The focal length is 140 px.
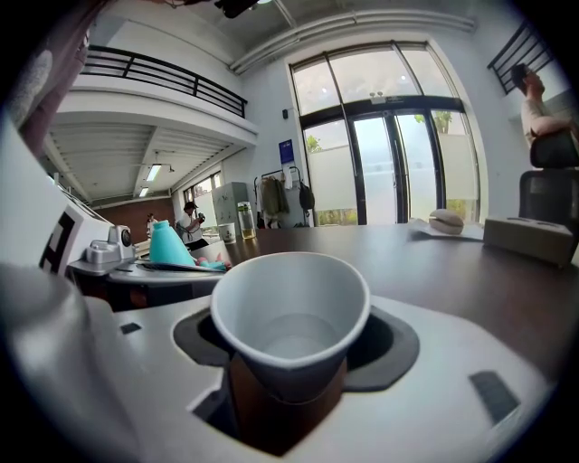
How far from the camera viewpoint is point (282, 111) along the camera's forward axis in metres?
2.23

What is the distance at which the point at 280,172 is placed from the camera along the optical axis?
8.048ft

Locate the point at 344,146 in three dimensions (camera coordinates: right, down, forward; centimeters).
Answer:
(96.8, -147.2, 223.8)

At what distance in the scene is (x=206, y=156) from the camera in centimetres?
327.5

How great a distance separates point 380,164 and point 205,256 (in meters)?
2.71

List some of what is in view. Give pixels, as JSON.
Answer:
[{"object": "white paper cup", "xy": [291, 317]}]

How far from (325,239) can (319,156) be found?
2.52 m

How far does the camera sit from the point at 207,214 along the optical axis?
4464 mm

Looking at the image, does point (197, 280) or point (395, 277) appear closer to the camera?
point (197, 280)

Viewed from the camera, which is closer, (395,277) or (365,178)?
(395,277)

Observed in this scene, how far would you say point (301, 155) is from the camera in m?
2.39

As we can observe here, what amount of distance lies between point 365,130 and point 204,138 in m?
3.25

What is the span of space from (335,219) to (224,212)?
8.280 feet

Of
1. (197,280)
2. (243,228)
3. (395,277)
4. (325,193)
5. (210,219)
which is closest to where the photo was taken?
(197,280)

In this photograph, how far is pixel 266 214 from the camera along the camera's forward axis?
98.28 inches

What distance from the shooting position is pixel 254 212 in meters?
3.12

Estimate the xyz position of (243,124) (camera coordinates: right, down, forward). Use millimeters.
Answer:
(-963, -2020, 2251)

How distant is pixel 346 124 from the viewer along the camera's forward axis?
2.05m
